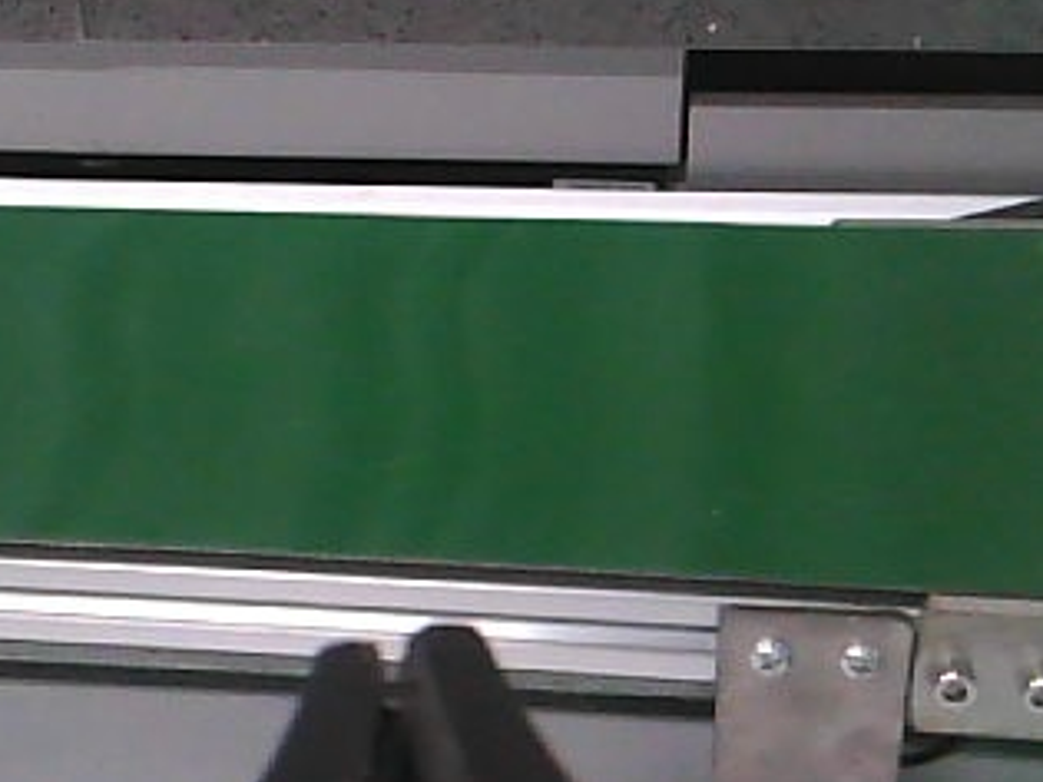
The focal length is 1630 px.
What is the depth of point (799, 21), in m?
0.559
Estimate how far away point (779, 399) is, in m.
0.344
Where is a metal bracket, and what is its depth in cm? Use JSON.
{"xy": [812, 747], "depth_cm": 29.9}
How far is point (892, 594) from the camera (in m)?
0.287
